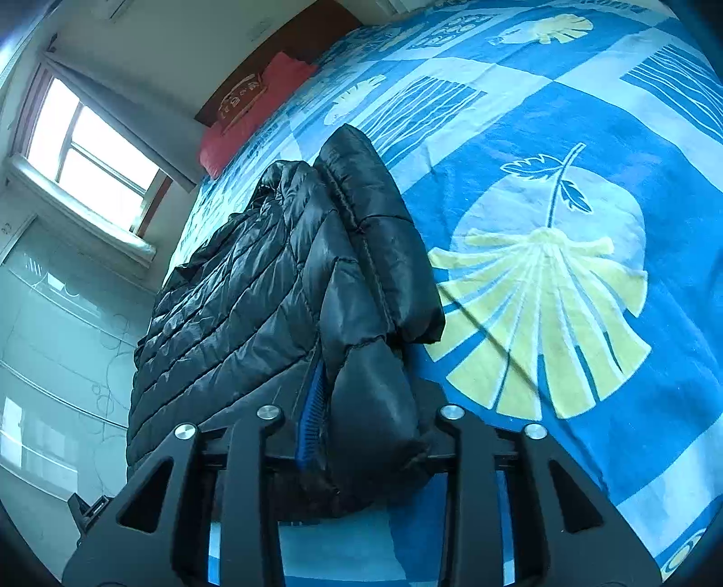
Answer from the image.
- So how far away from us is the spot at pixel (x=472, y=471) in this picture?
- 5.2 centimeters.
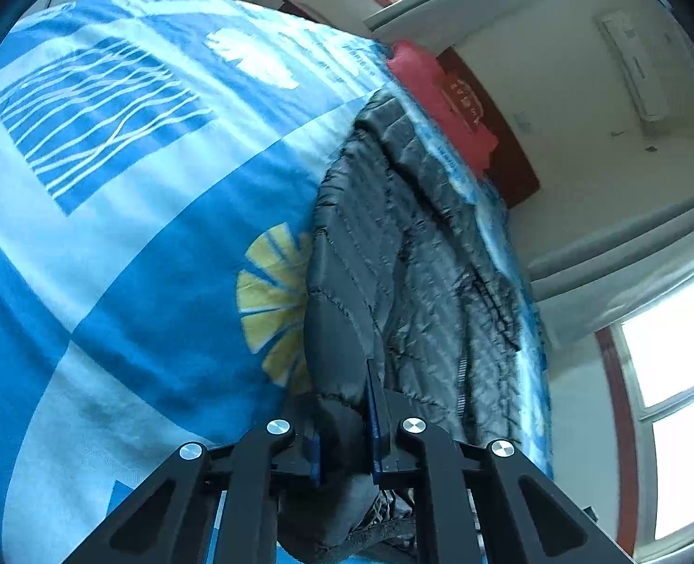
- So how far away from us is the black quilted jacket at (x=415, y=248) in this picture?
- 29.6 centimeters.
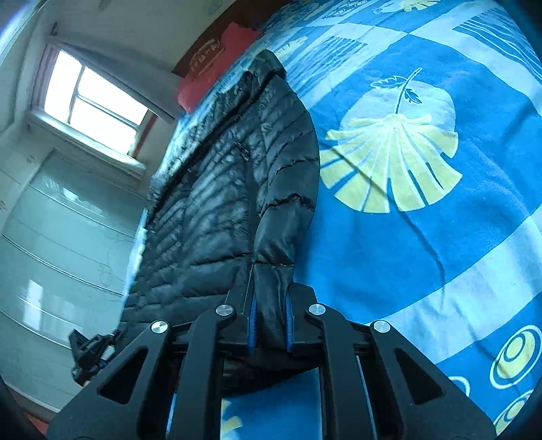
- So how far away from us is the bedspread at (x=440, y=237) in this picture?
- 8.7 centimeters.
